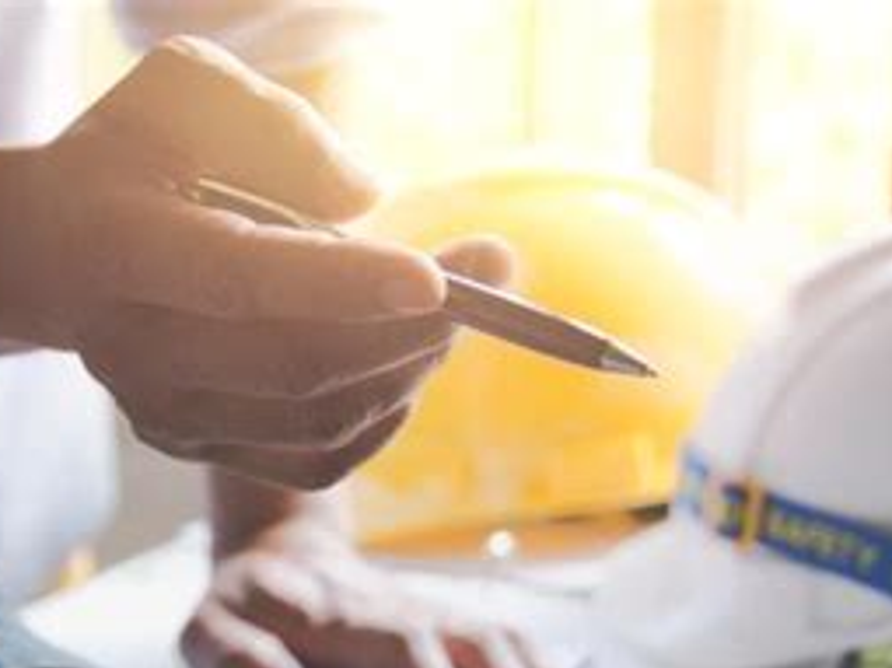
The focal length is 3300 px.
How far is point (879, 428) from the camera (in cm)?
118.0
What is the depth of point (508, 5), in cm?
164.3
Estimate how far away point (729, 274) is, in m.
1.393
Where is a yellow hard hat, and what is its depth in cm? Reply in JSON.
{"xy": [543, 403], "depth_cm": 137.3}
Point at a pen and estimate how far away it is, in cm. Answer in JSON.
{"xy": [463, 295], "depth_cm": 88.0}
